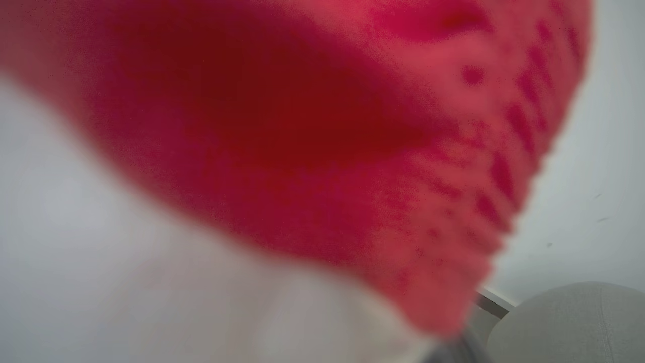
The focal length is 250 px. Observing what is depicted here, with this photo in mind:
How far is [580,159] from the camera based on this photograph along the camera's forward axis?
39.2 centimetres

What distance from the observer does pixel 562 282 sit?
1.576 feet

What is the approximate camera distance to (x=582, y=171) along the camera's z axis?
0.397 m

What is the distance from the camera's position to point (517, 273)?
1.746 ft

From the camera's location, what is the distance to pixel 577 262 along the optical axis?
450 millimetres

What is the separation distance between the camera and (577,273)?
456 millimetres
